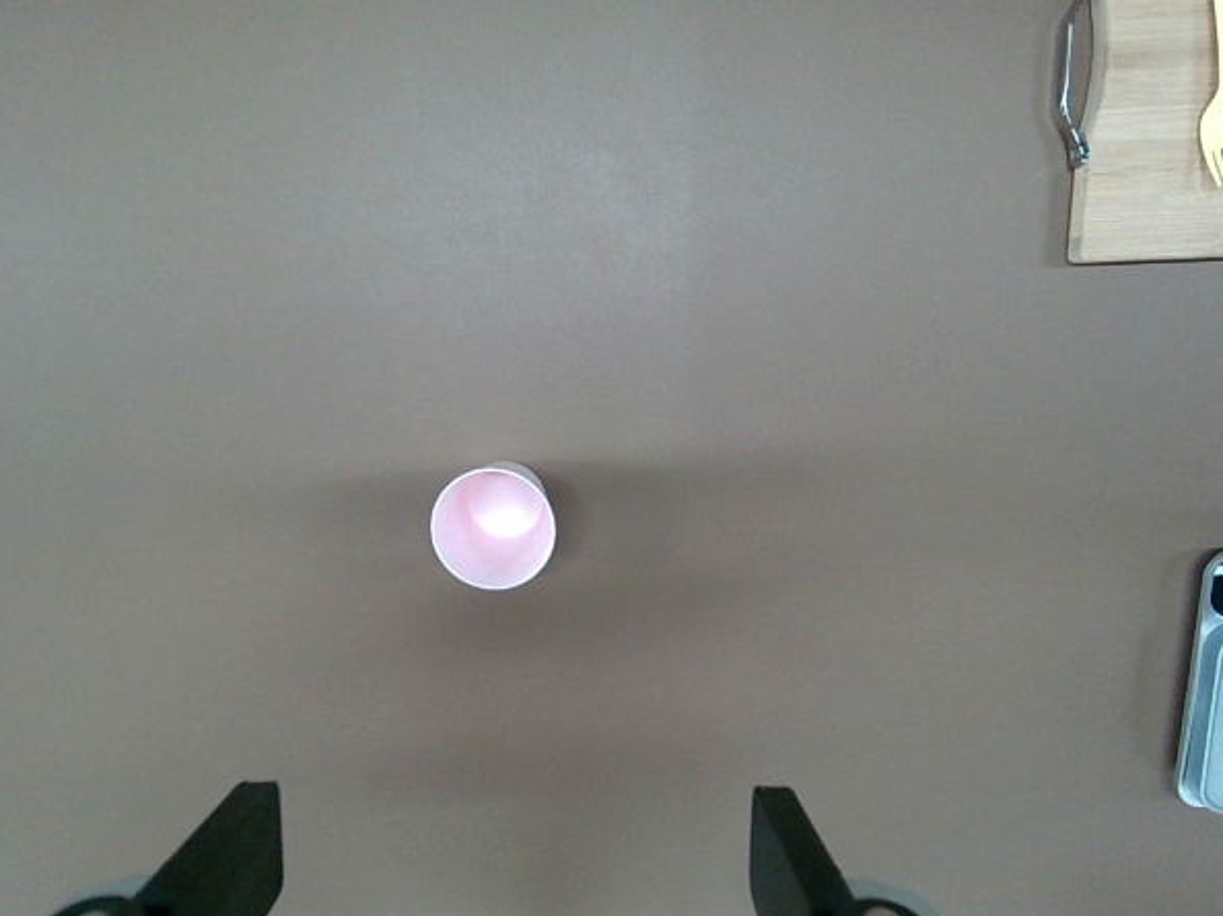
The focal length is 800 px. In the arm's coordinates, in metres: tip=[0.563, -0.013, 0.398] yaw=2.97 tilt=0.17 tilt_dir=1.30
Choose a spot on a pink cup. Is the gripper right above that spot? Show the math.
Pink cup: at (493, 519)
Spot straight below the gripper: (565, 446)
Error right in the picture ≈ -0.051 m
Error up in the picture ≈ -0.050 m
Picture right, in the arm's axes = (cos(yaw), sin(yaw)) = (cos(2.97), sin(2.97)) = (-0.985, 0.171)
Picture up, in the arm's axes = (-sin(yaw), cos(yaw)) = (-0.171, -0.985)
Move = error right * picture right + error up * picture up = -0.051 * (-0.985, 0.171) + (-0.050) * (-0.171, -0.985) = (0.059, 0.041) m
New position = tip + move = (0.563, -0.013) + (0.059, 0.041) = (0.622, 0.028) m
Length of the move = sqrt(0.059^2 + 0.041^2) = 0.072 m
Lined up (within 0.02 m)? 0.072 >= 0.02, so no
